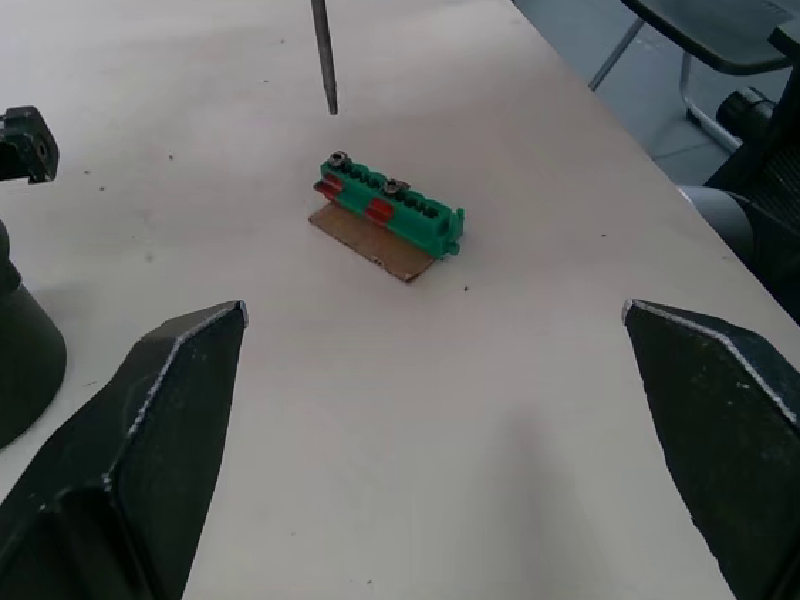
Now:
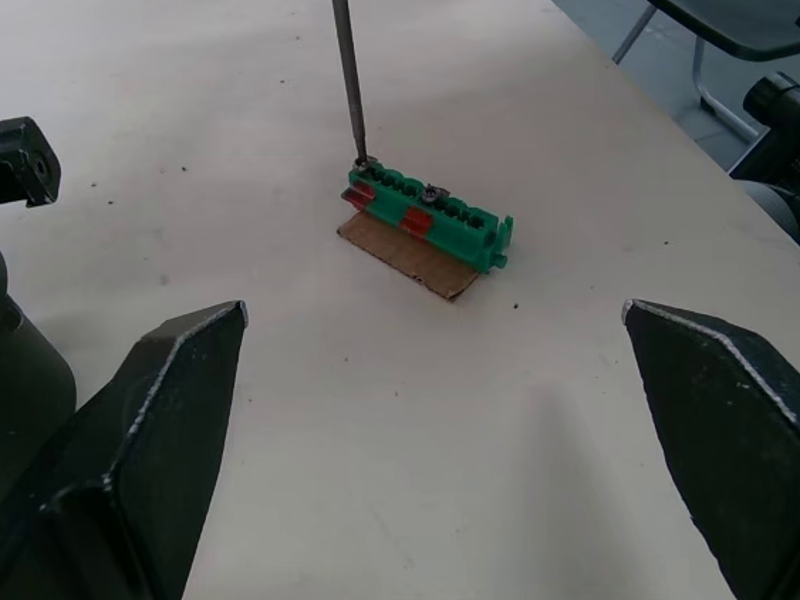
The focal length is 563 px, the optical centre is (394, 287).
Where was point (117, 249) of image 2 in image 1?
[106, 229]
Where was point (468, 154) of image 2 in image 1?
[432, 152]
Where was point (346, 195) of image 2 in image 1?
[317, 186]
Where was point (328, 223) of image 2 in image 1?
[300, 212]
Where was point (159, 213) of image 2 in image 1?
[147, 198]
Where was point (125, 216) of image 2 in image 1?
[115, 200]
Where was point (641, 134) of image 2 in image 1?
[592, 139]
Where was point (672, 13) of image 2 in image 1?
[659, 26]
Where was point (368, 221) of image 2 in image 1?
[337, 210]
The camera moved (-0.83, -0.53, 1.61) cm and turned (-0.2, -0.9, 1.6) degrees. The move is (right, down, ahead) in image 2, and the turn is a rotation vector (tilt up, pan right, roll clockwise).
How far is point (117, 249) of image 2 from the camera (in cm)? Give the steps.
Same point in image 1: (106, 229)
Lens distortion: small
Corrected for the turn = (106, 229) rotated by (0.2, 0.9, -1.6) degrees = (115, 235)
Parallax in y = 235 - 249 = -14 px
Pixels from centre = 235 - 287 = -52 px
Depth = (focal length * move down - pixels from centre * move ahead) / parallax = (563 * (-0.53) - (-52) * 1.61) / (-14) = (-298.39 - (-83.72)) / (-14) = -214.67 / (-14) = 15.3 cm
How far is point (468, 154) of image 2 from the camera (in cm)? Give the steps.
Same point in image 1: (432, 152)
Lens distortion: small
Corrected for the turn = (432, 152) rotated by (0.2, 0.9, -1.6) degrees = (437, 149)
Parallax in x = 437 - 468 = -31 px
Pixels from centre = 437 - 394 = 43 px
Depth = (focal length * move right - pixels from centre * move ahead) / parallax = (563 * (-0.83) - 43 * 1.61) / (-31) = (-467.29 - 69.23) / (-31) = -536.52 / (-31) = 17.3 cm
